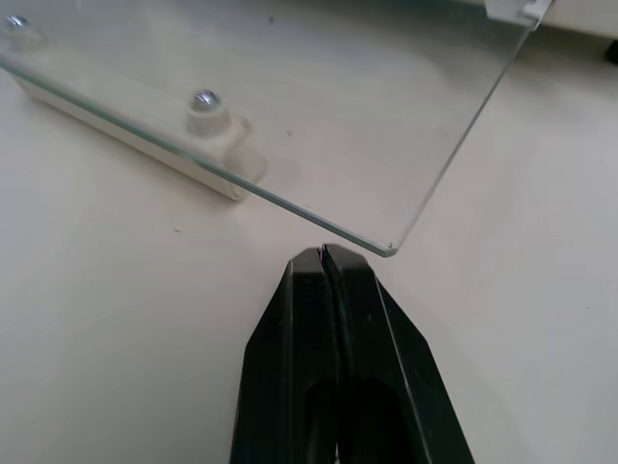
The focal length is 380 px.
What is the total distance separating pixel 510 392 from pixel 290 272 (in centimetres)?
6.6

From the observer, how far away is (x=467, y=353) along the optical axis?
0.10 metres

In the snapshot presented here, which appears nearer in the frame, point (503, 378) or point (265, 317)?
point (265, 317)

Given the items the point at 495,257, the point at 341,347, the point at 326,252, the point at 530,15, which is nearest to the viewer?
the point at 341,347

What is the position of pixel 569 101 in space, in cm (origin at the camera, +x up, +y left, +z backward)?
(5.3, -11.1, -15.6)

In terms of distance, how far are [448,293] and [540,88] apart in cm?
11.0

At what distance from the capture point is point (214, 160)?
0.404 feet

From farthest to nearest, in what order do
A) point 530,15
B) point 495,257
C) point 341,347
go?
point 530,15 > point 495,257 > point 341,347

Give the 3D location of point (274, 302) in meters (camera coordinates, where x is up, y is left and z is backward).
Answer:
(-0.014, 0.005, -0.074)

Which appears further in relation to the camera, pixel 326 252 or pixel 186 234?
pixel 186 234

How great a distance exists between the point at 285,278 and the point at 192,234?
0.203 feet

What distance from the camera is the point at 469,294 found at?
0.11m

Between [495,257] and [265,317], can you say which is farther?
[495,257]

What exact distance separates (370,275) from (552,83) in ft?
0.48

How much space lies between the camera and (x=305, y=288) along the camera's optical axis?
0.237 feet

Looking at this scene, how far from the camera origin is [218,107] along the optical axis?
4.62 inches

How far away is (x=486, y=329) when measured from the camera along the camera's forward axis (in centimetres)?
10.4

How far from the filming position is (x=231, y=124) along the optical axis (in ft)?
0.41

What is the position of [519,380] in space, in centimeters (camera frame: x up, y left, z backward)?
(-3.9, -5.6, -9.7)

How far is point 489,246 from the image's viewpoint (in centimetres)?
11.9

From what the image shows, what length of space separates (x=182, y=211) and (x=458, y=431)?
110mm

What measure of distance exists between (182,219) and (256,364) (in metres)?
0.09

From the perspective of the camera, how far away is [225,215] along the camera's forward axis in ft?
0.44
